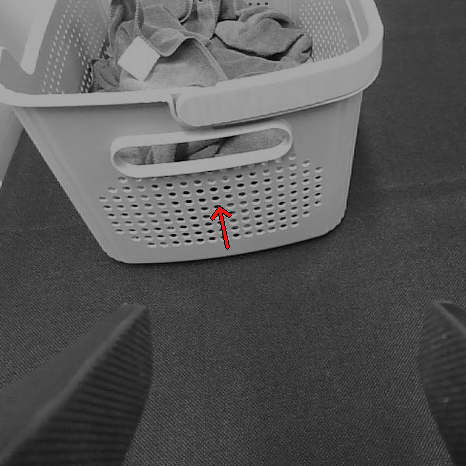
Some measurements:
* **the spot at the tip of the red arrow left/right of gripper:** left
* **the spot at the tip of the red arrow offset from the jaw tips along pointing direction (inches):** 10.0
